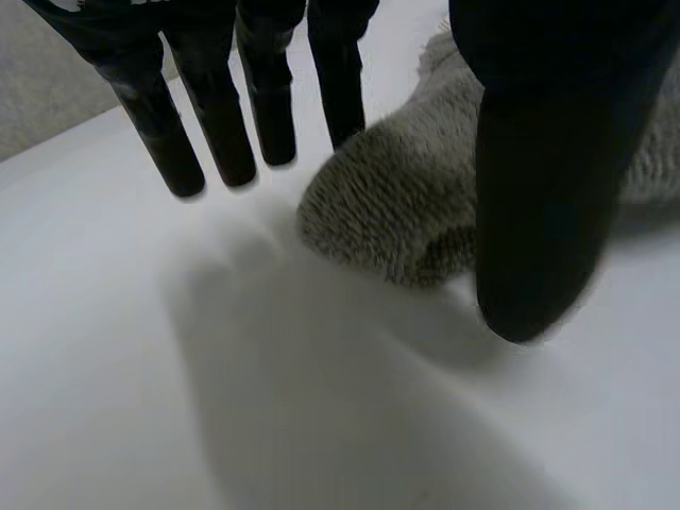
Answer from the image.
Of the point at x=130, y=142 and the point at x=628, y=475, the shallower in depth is the point at x=628, y=475.
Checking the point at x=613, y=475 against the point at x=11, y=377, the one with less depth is the point at x=613, y=475.
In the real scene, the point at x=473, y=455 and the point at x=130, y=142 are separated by 45 centimetres, point to point.
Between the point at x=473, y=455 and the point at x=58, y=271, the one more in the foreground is the point at x=473, y=455.
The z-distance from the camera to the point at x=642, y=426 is 16 centimetres.
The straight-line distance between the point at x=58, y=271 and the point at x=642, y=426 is 36 centimetres.
